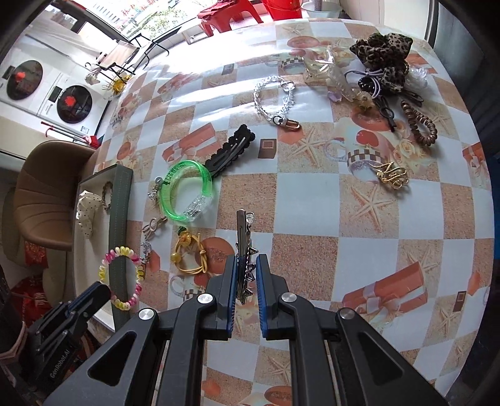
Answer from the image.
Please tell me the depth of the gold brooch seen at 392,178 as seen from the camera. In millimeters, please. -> 150 mm
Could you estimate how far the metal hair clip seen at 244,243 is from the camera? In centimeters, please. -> 12.5 cm
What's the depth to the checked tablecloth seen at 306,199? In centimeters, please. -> 18.5 cm
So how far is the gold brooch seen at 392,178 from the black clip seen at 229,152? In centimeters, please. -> 18.4 cm
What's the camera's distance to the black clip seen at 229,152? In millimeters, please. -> 217 mm
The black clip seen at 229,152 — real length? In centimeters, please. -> 6.9 cm
